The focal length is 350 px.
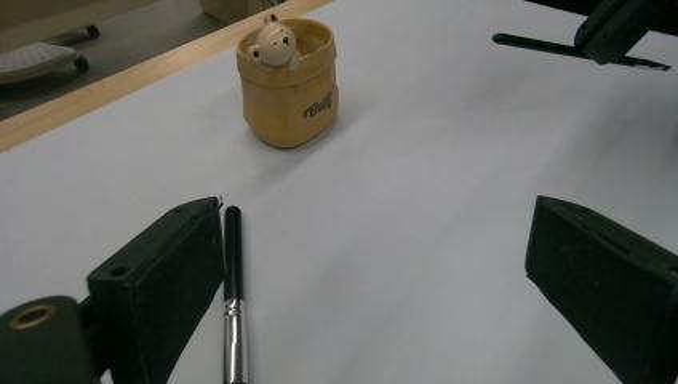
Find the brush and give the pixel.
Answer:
(231, 280)

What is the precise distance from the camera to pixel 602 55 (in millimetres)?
206

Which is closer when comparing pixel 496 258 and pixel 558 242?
pixel 558 242

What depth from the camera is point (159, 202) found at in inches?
10.46

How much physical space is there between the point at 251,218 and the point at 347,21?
0.33 meters

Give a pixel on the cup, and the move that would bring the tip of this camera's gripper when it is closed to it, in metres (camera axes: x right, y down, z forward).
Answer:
[290, 79], offset (-0.045, -0.089, 0.138)

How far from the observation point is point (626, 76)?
359 millimetres

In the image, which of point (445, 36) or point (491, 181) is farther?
point (445, 36)

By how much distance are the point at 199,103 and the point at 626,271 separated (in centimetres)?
36.1

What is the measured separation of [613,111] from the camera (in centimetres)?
32.2

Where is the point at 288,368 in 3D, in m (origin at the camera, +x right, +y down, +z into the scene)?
(-0.028, 0.096, 0.187)

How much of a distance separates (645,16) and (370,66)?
239 millimetres

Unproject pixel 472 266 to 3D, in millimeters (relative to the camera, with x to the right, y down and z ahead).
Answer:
(85, 48, 223)

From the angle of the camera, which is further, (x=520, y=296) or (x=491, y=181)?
(x=491, y=181)

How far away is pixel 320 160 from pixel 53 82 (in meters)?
1.79

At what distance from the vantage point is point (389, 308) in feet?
0.68

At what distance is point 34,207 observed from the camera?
26.6 cm

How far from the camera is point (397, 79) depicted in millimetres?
366

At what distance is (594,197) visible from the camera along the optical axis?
257 millimetres
